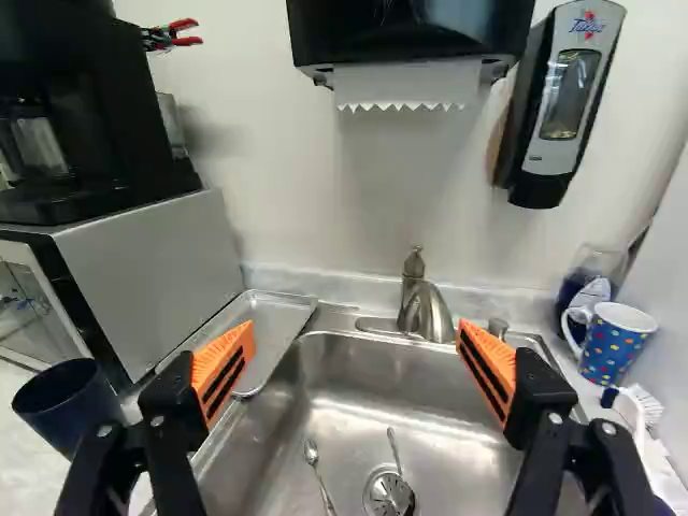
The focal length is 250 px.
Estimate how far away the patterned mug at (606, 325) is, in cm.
44.4
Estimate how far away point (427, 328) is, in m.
0.39
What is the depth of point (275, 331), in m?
0.62
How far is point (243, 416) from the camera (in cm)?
44.1
